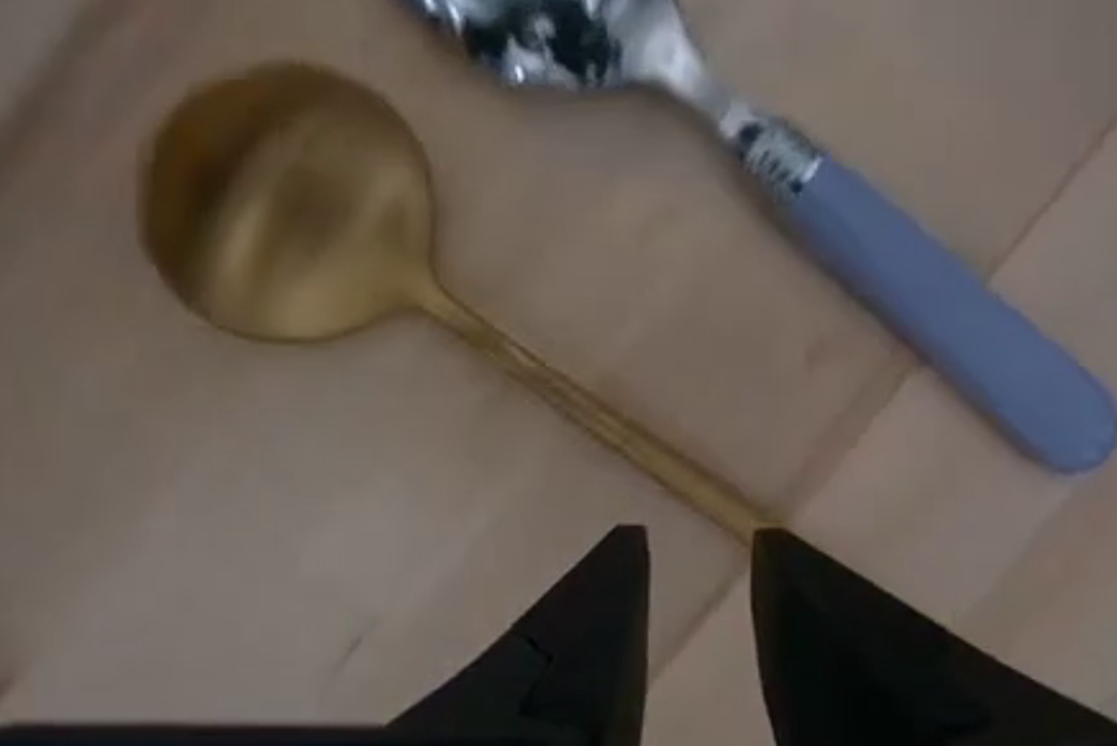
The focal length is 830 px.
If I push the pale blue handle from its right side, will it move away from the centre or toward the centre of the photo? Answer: toward the centre
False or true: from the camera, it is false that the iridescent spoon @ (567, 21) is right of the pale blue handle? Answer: true
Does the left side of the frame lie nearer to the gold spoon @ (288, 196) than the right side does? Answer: yes
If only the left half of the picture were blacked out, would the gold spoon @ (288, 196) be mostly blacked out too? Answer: yes
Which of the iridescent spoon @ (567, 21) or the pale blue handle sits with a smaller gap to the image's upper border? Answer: the iridescent spoon
